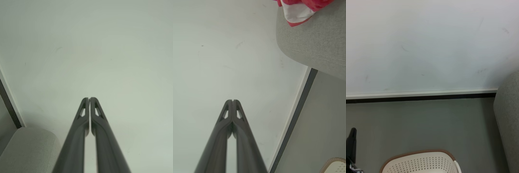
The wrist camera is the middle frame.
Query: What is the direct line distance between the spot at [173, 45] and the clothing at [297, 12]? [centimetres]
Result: Estimated: 50.5 cm.
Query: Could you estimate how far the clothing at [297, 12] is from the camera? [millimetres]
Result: I'd say 218 mm.
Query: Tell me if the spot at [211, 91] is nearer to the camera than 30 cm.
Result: No.
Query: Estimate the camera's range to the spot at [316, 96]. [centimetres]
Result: Its depth is about 69.4 cm.
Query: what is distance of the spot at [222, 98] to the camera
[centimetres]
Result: Approximately 60.9 cm.
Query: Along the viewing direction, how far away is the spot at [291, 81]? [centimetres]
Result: I'd estimate 67.6 cm.
